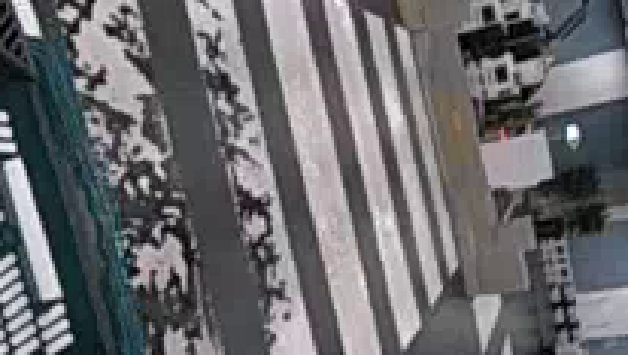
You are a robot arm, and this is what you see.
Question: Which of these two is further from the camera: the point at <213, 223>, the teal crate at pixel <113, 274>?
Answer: That would be the point at <213, 223>.

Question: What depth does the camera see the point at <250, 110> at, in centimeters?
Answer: Estimated at 274.8 centimeters.

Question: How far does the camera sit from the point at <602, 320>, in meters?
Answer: I'd say 13.592 meters.

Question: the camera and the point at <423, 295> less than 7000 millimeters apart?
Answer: yes

